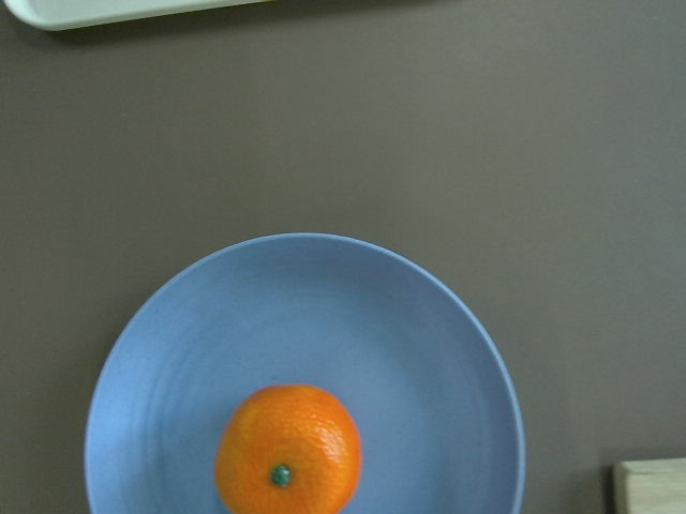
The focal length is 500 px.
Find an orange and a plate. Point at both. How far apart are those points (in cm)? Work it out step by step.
Orange: pixel (287, 448), depth ≈ 22.9 cm
Plate: pixel (429, 354), depth ≈ 26.9 cm
Offset in the image plane ≈ 8.0 cm
Depth offset = 26.9 − 22.9 = 4.0 cm
Distance = √(offset in the image plane² + depth offset²) = √(8.0² + 4.0²) = 8.9 cm
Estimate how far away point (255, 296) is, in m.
0.28
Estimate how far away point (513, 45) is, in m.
0.29
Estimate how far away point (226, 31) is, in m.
0.30
